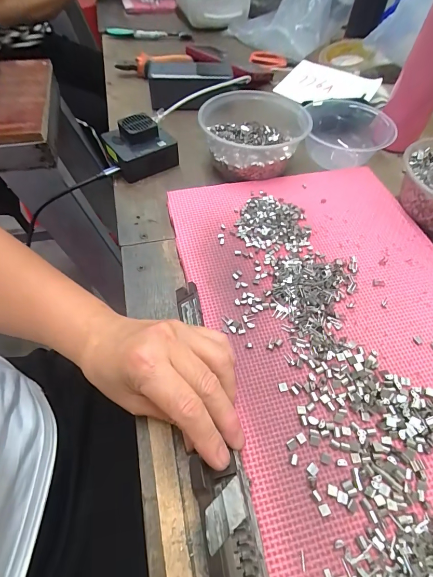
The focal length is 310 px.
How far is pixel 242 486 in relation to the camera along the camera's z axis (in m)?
0.200

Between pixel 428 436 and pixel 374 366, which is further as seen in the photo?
pixel 374 366

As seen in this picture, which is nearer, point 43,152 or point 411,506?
point 411,506

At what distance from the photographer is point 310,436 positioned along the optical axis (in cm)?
22.8

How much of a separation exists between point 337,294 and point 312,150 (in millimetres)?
258

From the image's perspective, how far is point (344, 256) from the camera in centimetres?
32.7

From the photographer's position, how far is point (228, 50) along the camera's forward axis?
71.5cm

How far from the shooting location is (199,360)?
0.689 feet

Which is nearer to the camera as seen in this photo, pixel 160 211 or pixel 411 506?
pixel 411 506

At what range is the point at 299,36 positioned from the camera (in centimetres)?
62.3

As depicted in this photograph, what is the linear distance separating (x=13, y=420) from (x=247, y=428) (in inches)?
8.52

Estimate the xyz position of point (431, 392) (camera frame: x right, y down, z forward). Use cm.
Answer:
(16.7, 8.1, 24.6)

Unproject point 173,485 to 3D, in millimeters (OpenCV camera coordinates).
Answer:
(-30, 138, 220)

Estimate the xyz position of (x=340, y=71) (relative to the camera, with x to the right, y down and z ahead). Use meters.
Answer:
(0.221, -0.386, 0.560)

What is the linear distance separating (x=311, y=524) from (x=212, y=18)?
0.935 meters

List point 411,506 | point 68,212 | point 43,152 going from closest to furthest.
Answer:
point 411,506 < point 43,152 < point 68,212

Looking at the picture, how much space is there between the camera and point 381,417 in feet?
0.772

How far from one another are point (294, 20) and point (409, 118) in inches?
15.20

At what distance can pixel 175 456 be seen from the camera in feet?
0.759

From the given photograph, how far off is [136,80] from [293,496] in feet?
2.204

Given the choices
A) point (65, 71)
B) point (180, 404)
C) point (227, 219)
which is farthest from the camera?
point (65, 71)

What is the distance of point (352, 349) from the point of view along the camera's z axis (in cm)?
26.6

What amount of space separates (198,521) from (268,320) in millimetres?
157
